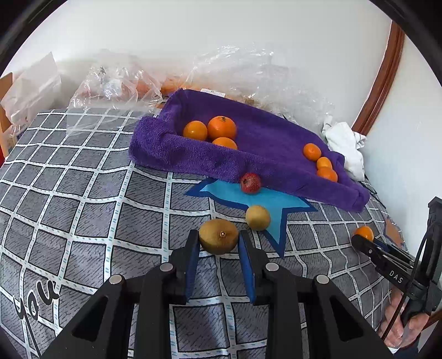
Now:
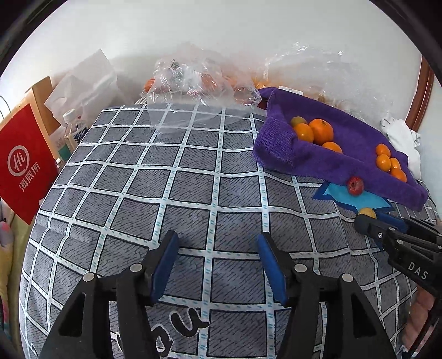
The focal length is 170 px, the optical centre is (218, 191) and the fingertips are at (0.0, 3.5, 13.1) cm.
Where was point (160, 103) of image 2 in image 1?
[78, 108]
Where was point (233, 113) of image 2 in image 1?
[137, 115]
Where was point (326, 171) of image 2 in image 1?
[209, 167]
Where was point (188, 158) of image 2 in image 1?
[81, 157]
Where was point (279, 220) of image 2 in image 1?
[130, 212]
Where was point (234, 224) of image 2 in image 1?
[94, 214]
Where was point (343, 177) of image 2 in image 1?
[233, 173]
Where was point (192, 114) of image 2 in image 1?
[101, 117]
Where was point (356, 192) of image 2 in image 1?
[249, 189]
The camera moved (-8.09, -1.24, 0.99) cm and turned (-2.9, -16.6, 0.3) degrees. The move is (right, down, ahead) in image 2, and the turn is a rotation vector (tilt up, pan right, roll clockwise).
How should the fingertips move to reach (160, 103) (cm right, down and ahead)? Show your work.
Match in image 1: (78, 108)
Lens distortion: too large to triangulate
Estimated depth ≈ 22.5 cm
Right of the camera ≈ -8.9 cm
Down from the camera ≈ -13.5 cm
Offset = (right, down, depth) − fingertips = (-8.9, -13.5, 22.5) − (0.0, 3.5, 13.1) = (-8.9, -17.0, 9.4) cm
If I closed now, would that point be between the fingertips? no
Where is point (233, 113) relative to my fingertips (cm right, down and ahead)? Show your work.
Match in image 1: (137, 115)
Lens distortion: too large to triangulate
Estimated depth ≈ 23.8 cm
Right of the camera ≈ 2.3 cm
Down from the camera ≈ -12.0 cm
Offset = (right, down, depth) − fingertips = (2.3, -12.0, 23.8) − (0.0, 3.5, 13.1) = (2.3, -15.5, 10.7) cm
If I closed now, would that point be between the fingertips? no
